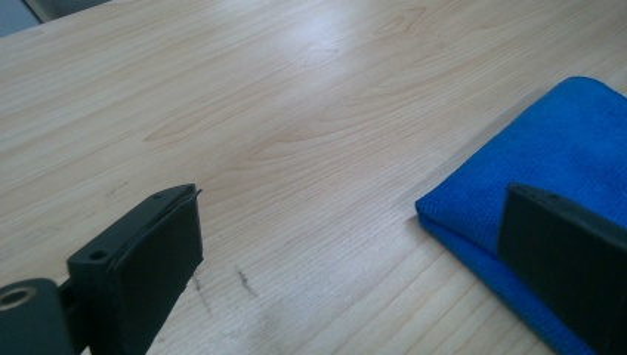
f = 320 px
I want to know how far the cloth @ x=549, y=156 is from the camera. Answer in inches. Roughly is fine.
6 inches.

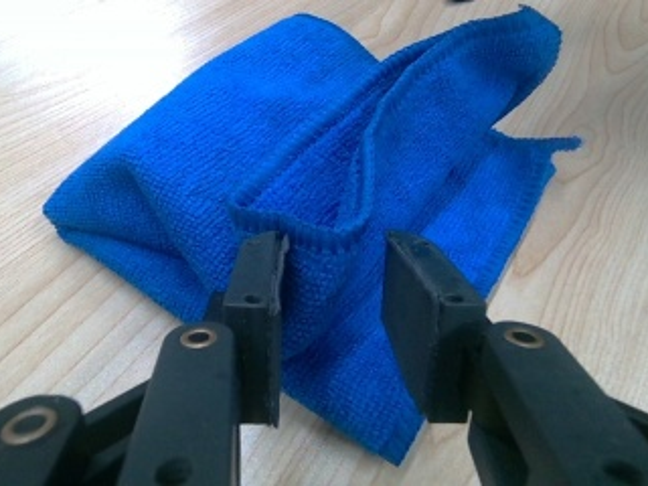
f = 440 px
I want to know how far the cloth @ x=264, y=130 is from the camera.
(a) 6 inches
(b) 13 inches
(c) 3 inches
(a)

